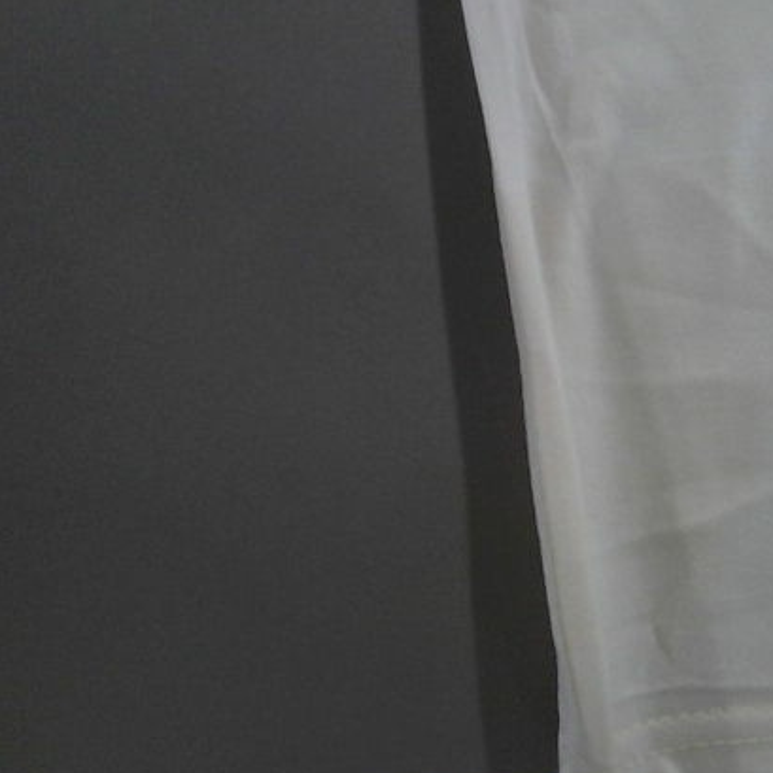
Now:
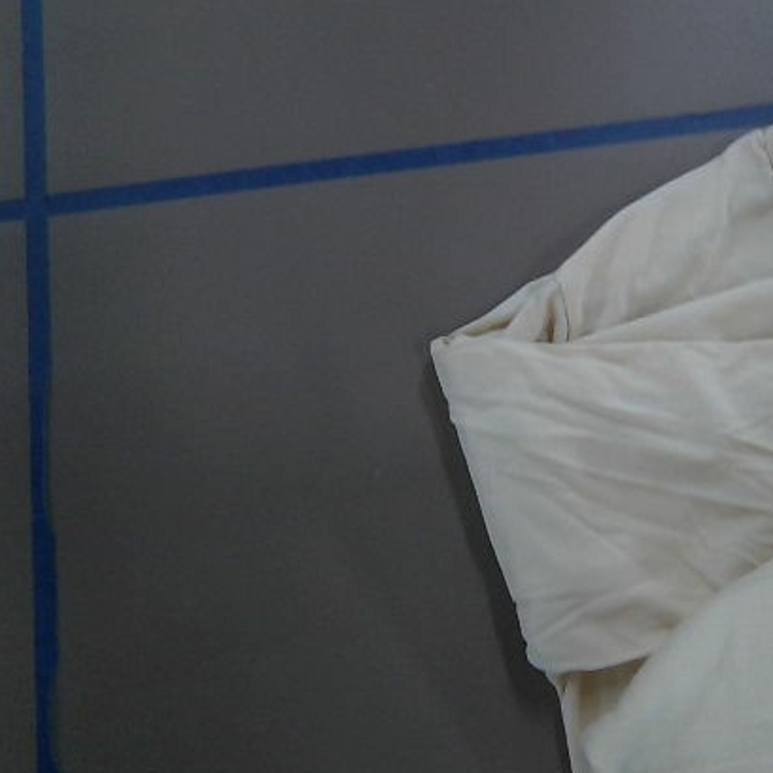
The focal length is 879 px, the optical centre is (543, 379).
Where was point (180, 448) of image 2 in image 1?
out of view
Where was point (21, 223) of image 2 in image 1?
out of view
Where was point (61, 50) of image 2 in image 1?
out of view
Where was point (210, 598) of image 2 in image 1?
out of view
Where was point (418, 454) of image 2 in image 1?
out of view
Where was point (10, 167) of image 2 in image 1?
out of view
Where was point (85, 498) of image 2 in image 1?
out of view
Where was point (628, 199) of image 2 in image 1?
out of view
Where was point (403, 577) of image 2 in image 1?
out of view
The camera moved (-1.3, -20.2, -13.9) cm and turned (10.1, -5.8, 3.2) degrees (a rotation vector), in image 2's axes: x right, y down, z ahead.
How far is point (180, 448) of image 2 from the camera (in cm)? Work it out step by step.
Match in image 1: out of view, so can't triangulate
Depth by eye ≈ 36.9 cm
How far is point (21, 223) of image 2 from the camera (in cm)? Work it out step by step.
Match in image 1: out of view, so can't triangulate
Depth by eye ≈ 39.2 cm
